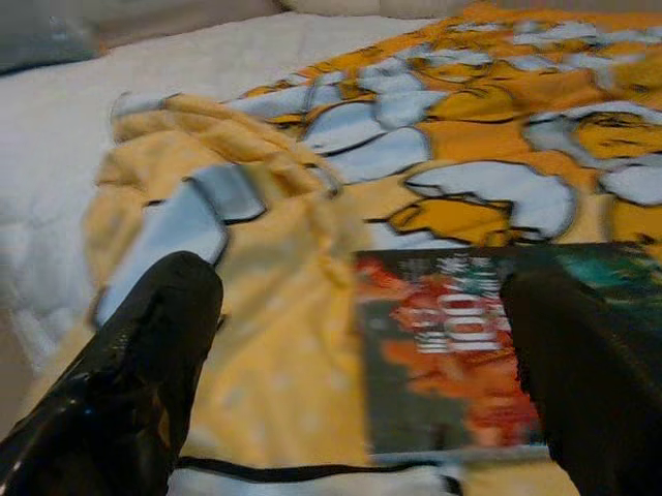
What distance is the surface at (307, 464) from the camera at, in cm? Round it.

19 cm from the camera.

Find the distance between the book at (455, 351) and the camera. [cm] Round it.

Roughly 24 cm.

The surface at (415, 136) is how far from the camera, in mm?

Looks like 475 mm.

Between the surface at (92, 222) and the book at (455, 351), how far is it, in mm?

About 302 mm, straight-line.

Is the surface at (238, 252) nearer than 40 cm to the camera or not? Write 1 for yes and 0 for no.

1

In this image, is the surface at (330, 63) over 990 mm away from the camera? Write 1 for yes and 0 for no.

0

